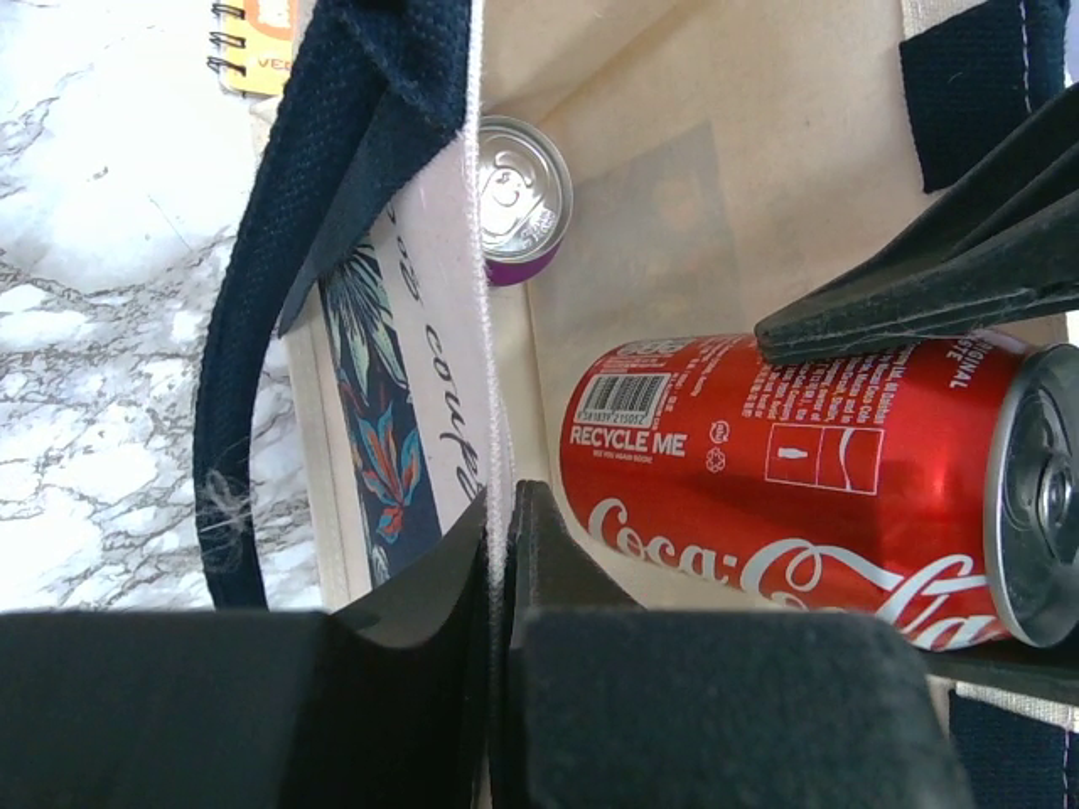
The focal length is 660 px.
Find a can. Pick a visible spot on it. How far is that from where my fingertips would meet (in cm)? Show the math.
Where the fingertips would meet: at (513, 495), depth ≈ 14.9 cm
Can: at (526, 189), depth ≈ 24.8 cm
Ahead = object depth − fingertip depth = 24.8 − 14.9 = 9.9 cm
Right of the fingertips ≈ 0.0 cm
Down from the fingertips ≈ -10.3 cm
Distance = √(ahead² + right² + down²) = √(9.9² + 0.0² + (-10.3)²) = 14.3 cm
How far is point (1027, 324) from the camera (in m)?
0.137
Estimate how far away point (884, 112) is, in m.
0.193
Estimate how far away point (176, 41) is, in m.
0.295
